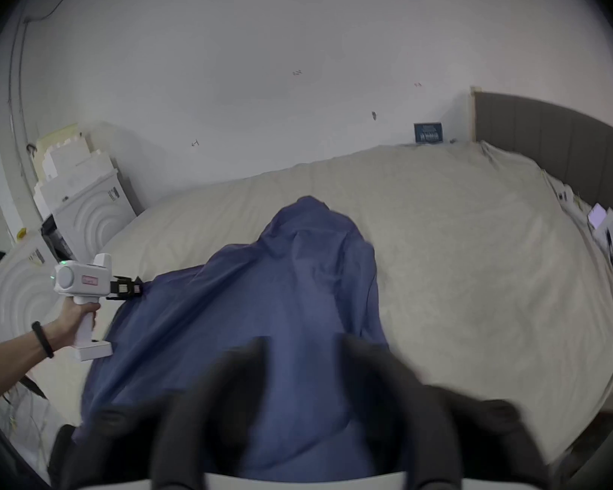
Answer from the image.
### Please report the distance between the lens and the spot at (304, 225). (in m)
0.441 metres

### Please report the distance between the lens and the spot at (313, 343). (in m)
0.251 metres

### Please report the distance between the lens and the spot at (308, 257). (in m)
0.372 metres

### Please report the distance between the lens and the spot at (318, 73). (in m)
0.825 metres

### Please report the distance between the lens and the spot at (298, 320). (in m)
0.286 metres

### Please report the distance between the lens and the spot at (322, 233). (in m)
0.418 metres

